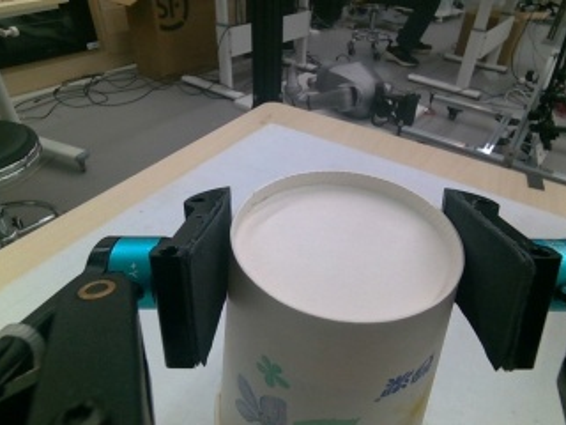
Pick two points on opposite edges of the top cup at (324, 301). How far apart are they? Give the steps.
Real size ≈ 4.7 cm
Edges: (228, 293), (450, 313)
Size in the image = √((450 - 228)² + (313 - 293)²) = 223 px
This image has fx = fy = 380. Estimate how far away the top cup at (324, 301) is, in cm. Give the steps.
Distance from the camera = focal length · real size / size in the image = 380 · 4.7 / 223 = 8.0 cm
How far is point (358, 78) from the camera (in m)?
1.895
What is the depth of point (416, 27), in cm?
274.0
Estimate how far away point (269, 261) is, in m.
0.081
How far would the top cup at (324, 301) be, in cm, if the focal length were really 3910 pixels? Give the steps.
Distance from the camera = focal length · real size / size in the image = 3910 · 4.7 / 223 = 82.4 cm
